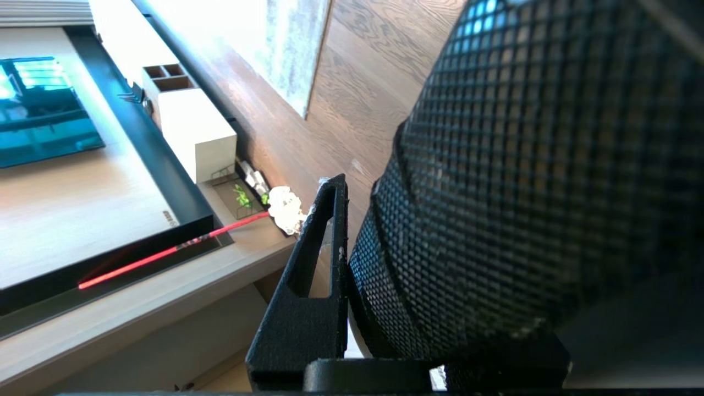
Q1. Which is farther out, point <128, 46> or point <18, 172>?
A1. point <128, 46>

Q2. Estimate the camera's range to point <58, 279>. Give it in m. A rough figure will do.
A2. 2.0 meters

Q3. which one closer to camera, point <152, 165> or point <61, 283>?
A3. point <61, 283>

